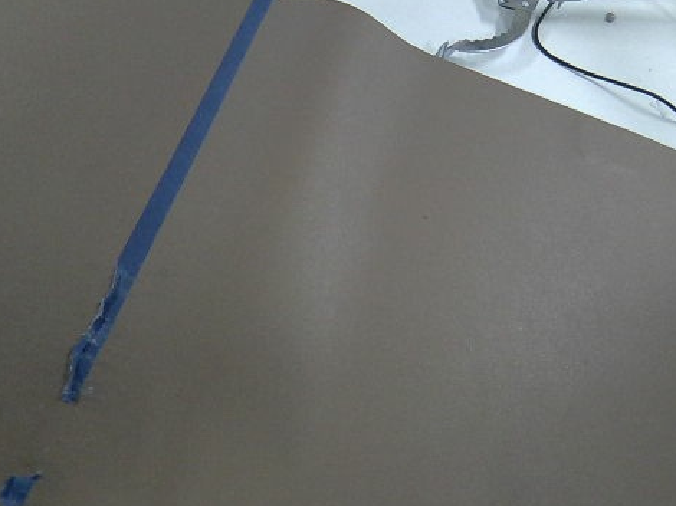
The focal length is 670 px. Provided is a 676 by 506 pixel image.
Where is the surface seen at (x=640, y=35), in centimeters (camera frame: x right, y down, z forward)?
(29.4, -21.2, 64.6)

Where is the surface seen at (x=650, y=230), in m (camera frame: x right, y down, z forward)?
(0.175, -0.013, 0.369)

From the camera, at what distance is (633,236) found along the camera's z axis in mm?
364

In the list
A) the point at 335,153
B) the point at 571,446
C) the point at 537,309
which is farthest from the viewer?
the point at 335,153

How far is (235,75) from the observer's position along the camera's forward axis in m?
0.357

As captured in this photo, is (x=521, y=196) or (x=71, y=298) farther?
(x=521, y=196)

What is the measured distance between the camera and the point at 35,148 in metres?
0.307

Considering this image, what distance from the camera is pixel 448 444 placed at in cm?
27.9

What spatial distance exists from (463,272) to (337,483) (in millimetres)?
121

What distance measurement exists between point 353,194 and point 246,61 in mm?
97

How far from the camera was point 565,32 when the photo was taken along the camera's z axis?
2.029 ft

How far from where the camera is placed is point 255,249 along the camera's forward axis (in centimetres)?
30.6

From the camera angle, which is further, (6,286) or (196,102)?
(196,102)

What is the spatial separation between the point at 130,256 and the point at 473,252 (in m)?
0.163

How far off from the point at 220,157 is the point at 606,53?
44.3cm

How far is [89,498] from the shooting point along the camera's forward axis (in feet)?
0.785

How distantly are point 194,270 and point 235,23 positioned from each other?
6.20 inches

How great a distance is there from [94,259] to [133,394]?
0.062 metres

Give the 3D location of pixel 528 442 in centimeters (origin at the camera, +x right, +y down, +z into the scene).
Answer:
(8.4, 8.3, 28.8)

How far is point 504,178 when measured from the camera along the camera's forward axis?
1.192 ft

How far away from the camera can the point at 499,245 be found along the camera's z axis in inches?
13.37

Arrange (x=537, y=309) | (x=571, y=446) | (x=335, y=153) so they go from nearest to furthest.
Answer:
(x=571, y=446) < (x=537, y=309) < (x=335, y=153)

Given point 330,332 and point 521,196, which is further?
point 521,196
